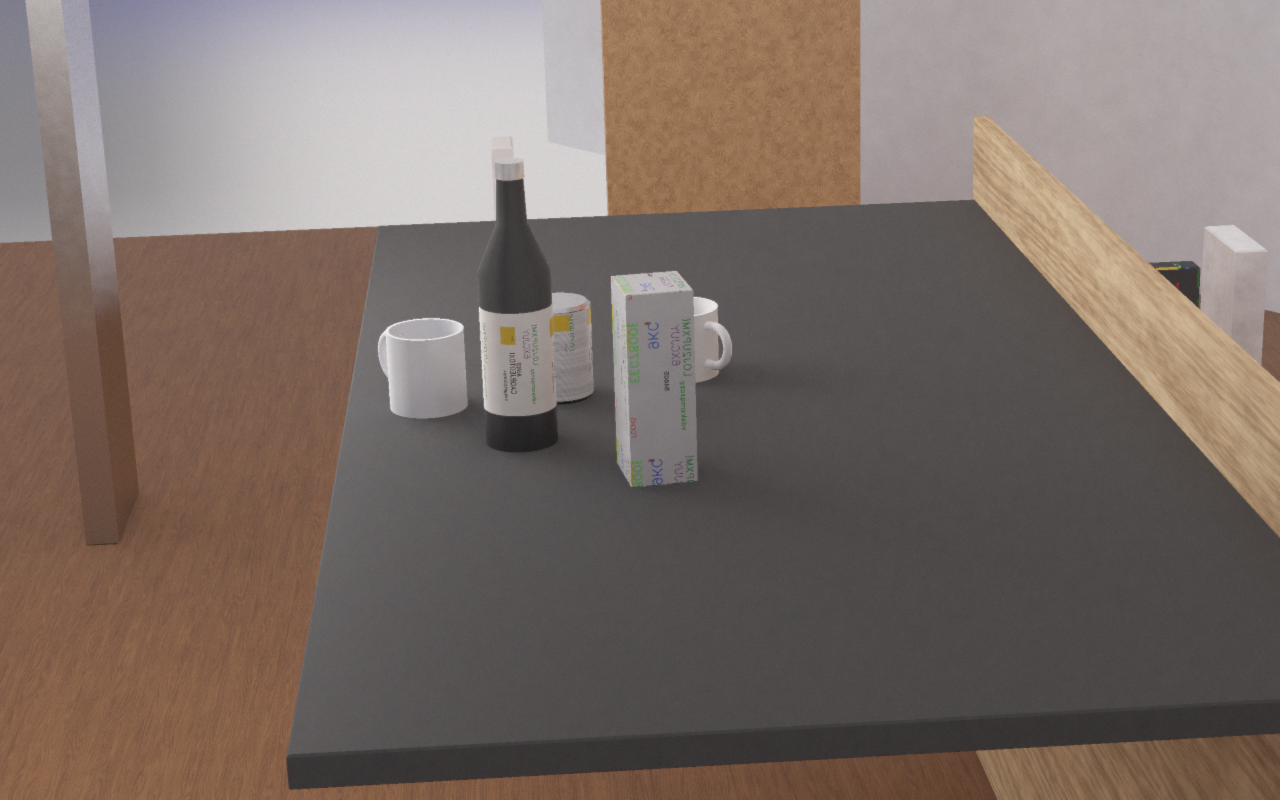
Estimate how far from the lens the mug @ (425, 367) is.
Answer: Somewhere near 8.2 ft.
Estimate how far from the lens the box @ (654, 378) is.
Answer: Somewhere near 7.4 ft.
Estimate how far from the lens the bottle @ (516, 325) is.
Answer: Somewhere near 7.7 ft.
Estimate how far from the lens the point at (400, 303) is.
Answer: Somewhere near 9.7 ft.
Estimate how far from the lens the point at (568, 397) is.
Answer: Somewhere near 8.3 ft.
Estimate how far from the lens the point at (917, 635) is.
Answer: Somewhere near 6.3 ft.
